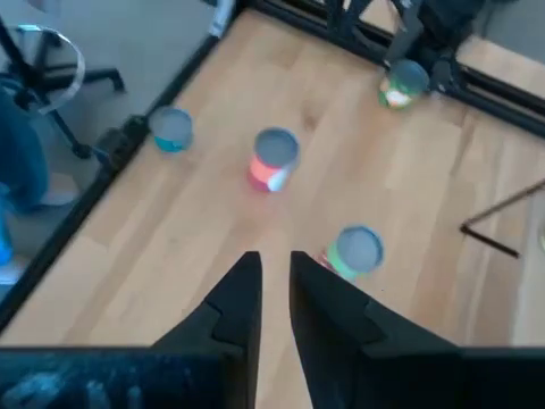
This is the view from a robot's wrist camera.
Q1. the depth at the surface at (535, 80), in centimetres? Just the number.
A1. 78.0

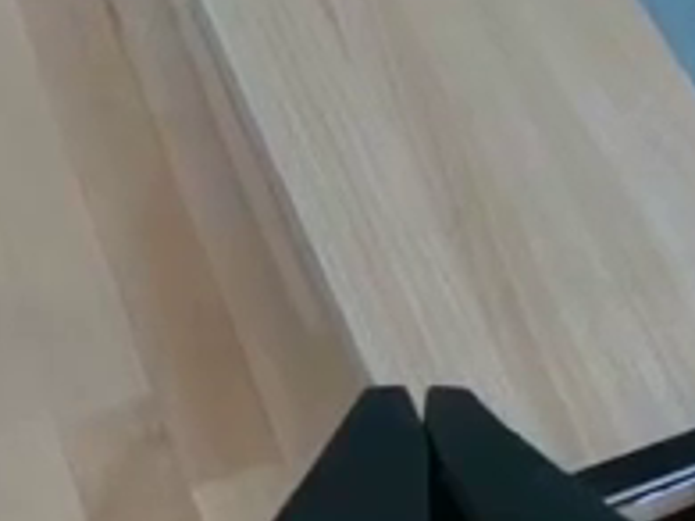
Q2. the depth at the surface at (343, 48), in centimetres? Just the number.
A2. 46.9

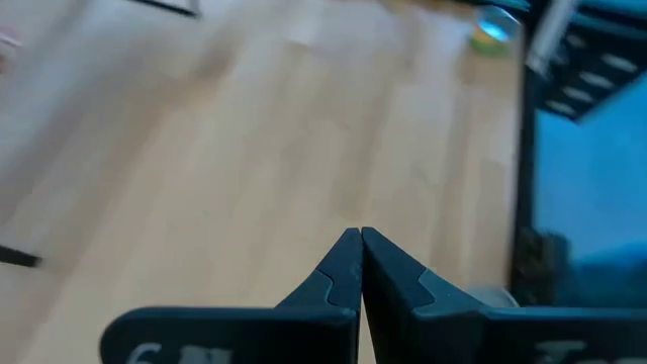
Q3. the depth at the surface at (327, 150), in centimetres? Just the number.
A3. 43.3

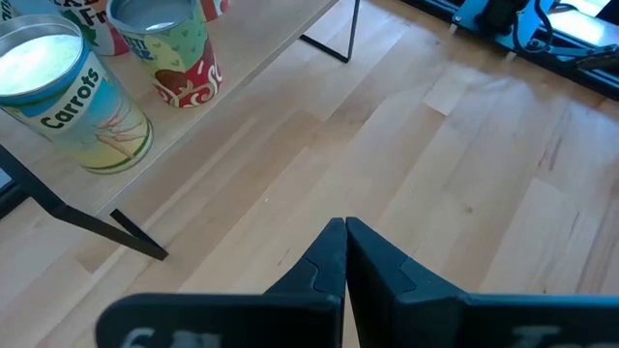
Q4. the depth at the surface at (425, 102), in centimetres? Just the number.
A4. 48.5

